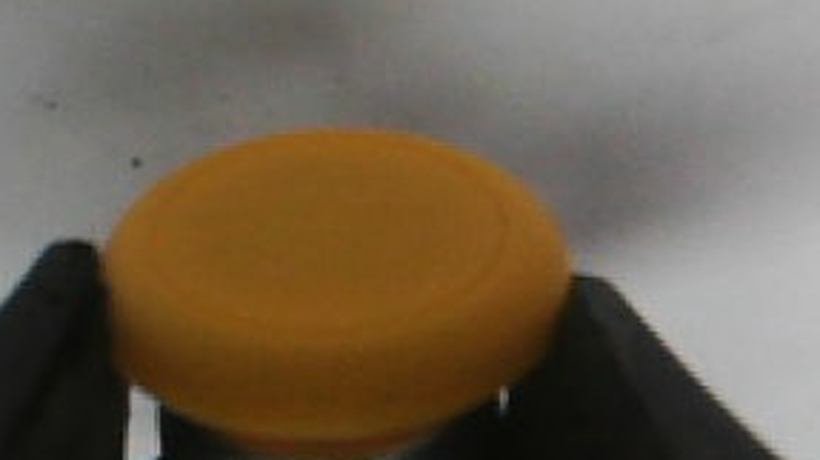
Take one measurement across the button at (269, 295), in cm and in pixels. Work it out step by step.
True span ≈ 3.6 cm
Endpoints: (110, 295), (564, 295)
Span in pixels = 564 - 110 = 454 px
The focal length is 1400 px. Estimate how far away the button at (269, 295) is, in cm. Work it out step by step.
Distance from the camera = focal length × true span / span in pixels = 1400 × 3.6 / 454 = 11.1 cm
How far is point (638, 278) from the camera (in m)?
0.17
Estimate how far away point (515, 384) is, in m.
0.11
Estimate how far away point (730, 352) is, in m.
0.18
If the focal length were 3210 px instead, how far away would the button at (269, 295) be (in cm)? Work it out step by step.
Distance from the camera = focal length × true span / span in pixels = 3210 × 3.6 / 454 = 25.5 cm
